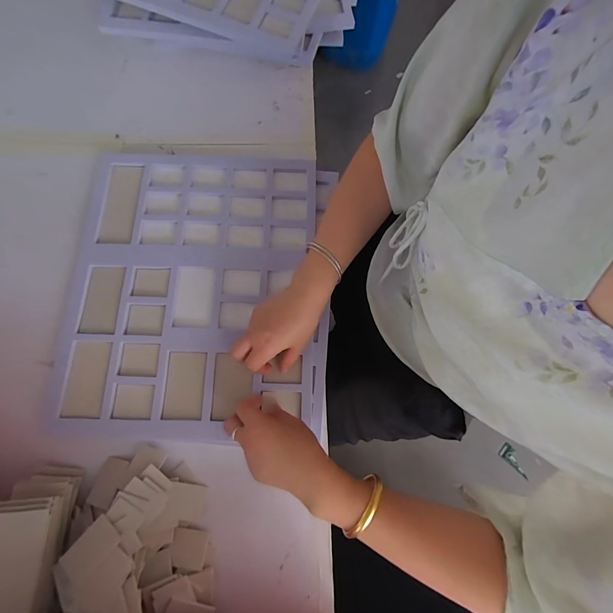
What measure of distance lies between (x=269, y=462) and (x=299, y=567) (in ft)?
0.594

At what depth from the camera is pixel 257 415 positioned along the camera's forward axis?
0.350 meters

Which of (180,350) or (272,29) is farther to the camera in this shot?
(272,29)

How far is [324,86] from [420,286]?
1.519 metres

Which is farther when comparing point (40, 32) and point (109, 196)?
point (40, 32)

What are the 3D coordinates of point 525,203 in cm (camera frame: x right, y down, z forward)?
(12.8, -6.0, 18.3)

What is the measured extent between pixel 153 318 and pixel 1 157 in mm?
405

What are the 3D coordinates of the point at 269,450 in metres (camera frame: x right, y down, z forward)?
(-0.038, 0.149, 0.322)

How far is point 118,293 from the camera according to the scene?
1.485 ft

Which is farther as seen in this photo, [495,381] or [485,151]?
[495,381]

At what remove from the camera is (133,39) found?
1.767ft

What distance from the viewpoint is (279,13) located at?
48.8 centimetres

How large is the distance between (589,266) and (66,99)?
3.799 feet

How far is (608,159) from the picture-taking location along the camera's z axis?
146 millimetres

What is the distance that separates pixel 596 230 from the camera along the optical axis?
0.158m

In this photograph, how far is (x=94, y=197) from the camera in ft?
1.589

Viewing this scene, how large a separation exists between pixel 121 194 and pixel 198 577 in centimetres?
53.7

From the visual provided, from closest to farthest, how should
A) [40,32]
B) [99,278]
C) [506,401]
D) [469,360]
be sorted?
1. [506,401]
2. [469,360]
3. [99,278]
4. [40,32]

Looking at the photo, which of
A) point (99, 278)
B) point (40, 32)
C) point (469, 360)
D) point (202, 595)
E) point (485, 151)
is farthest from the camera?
point (40, 32)

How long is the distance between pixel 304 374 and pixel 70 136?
55.2cm

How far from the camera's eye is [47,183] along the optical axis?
0.502 metres

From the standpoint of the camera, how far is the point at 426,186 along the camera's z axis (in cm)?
34.9

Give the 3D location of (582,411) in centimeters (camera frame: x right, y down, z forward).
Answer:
(15.5, 5.9, 17.5)
